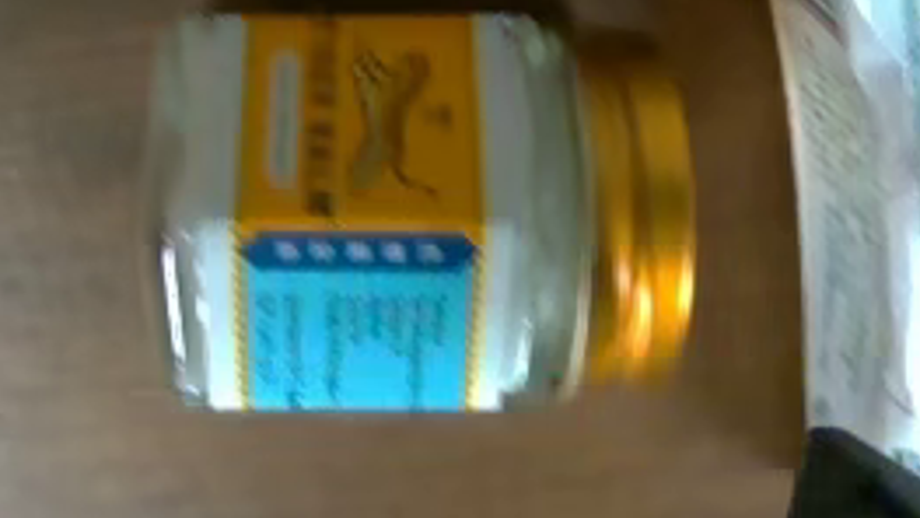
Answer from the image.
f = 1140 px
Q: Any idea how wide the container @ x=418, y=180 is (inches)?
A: Somewhere near 2.0 inches.
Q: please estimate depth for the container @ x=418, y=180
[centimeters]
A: 10.4 centimeters.
